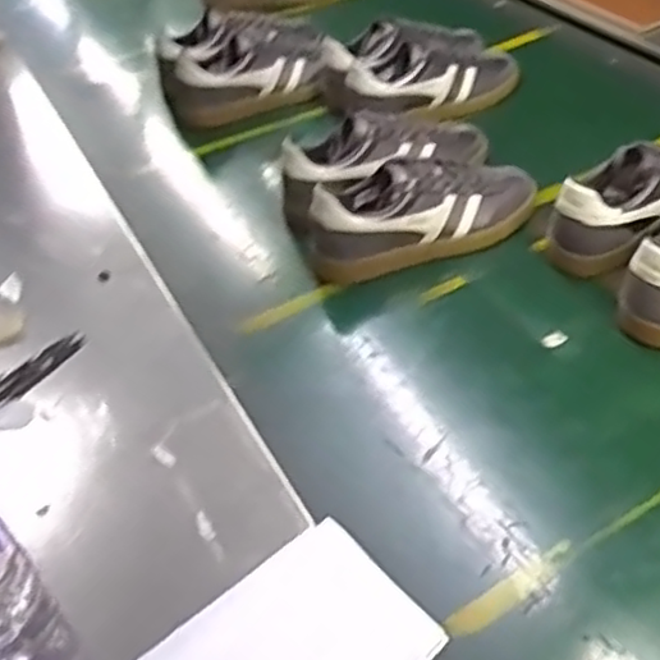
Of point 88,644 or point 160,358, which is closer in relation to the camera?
point 88,644

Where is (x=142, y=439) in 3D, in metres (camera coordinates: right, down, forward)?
(-0.149, 0.085, 0.688)

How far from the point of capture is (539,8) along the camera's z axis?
128.4 centimetres

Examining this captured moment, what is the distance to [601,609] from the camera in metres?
0.556

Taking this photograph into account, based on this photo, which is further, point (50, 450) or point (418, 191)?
point (418, 191)

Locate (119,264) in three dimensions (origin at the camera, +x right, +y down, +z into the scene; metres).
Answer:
(-0.211, -0.069, 0.834)

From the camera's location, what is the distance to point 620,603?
558mm

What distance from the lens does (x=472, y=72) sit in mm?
1026

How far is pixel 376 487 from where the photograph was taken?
0.661 metres

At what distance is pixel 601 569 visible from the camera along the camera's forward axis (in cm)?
57.7

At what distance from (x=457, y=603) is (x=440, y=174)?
41.6cm

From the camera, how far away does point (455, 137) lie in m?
0.916

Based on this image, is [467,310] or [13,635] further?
[467,310]

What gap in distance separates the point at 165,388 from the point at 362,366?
0.172m

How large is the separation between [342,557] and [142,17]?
1.366m

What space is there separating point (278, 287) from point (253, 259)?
0.191 ft

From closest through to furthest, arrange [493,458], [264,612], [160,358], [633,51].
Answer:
[264,612] < [493,458] < [160,358] < [633,51]

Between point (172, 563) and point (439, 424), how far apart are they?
9.20 inches

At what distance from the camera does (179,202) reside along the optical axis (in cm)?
95.2

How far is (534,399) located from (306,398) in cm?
20.2

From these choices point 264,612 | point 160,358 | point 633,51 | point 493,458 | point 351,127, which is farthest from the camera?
point 633,51

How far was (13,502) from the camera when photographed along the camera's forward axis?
0.677 meters

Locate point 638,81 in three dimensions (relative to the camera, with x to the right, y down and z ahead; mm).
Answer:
(444, -356, 1080)
